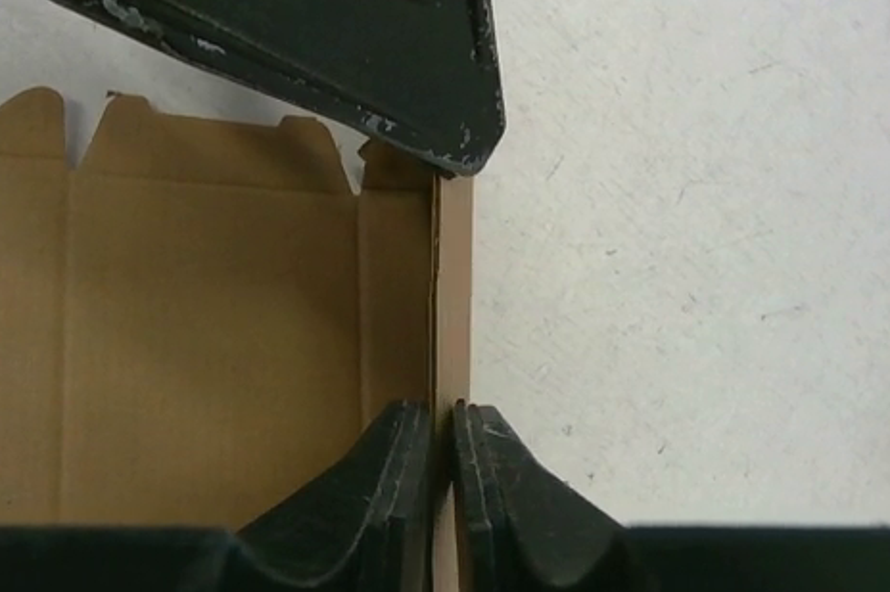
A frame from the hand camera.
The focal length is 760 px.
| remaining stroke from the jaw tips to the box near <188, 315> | 0.052 metres. |
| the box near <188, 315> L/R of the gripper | Left. |
